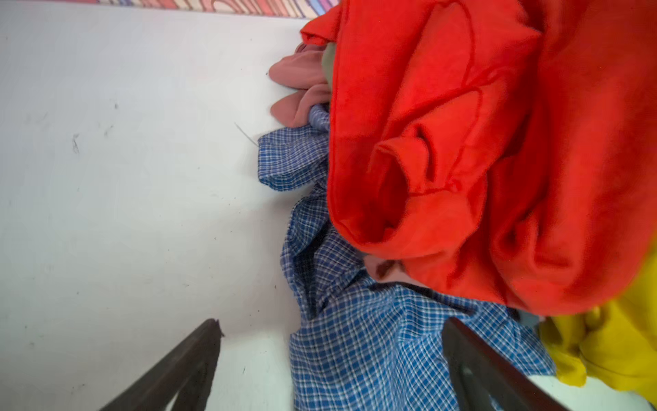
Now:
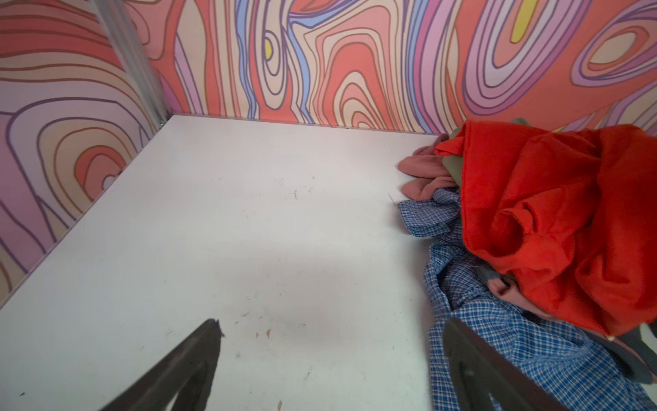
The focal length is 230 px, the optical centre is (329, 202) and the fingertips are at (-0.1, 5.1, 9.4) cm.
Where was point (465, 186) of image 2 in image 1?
[337, 100]
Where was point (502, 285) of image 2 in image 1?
[383, 262]
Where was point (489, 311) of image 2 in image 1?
[364, 305]
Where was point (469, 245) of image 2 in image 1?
[333, 209]
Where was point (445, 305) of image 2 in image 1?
[302, 310]
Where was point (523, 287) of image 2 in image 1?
[408, 270]
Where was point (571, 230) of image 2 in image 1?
[486, 165]
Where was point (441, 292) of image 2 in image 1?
[298, 289]
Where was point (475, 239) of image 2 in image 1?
[341, 198]
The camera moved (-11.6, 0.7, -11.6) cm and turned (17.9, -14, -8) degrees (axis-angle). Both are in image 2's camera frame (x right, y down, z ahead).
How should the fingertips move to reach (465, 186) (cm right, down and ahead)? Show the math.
Match in image 1: (337, 100)
Lens distortion: small
Corrected for the turn = (337, 100) rotated by (-17.9, 14, 8) degrees = (401, 181)
Disparity in x = 401 - 465 = -64 px
Pixels from centre = 401 - 329 = 72 px
Depth = (focal length * move right - pixels from centre * move ahead) / disparity = (230 * (-11.6) - 72 * (-11.6)) / (-64) = (-2668 - (-835.2)) / (-64) = -1832.8 / (-64) = 28.6 cm
Right of the camera ~ 16.8 cm
Down from the camera ~ -1.8 cm
From the fingertips = (right, down, depth) - fingertips = (16.8, -1.8, 28.6) - (-0.1, 5.1, 9.4) = (16.9, -6.9, 19.2) cm
Between the fingers? no
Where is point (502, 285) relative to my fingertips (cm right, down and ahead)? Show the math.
Match in image 1: (383, 262)
Lens distortion: small
Corrected for the turn = (383, 262) rotated by (-17.9, 14, 8) degrees = (445, 374)
Disparity in y = 374 - 285 = 89 px
Pixels from centre = 374 - 202 = 172 px
Depth = (focal length * move down - pixels from centre * move ahead) / disparity = (230 * 0.7 - 172 * (-11.6)) / 89 = (161 - (-1995.2)) / 89 = 2156.2 / 89 = 24.2 cm
Right of the camera ~ 18.2 cm
Down from the camera ~ 8.3 cm
From the fingertips = (right, down, depth) - fingertips = (18.2, 8.3, 24.2) - (-0.1, 5.1, 9.4) = (18.3, 3.2, 14.8) cm
Between the fingers? no
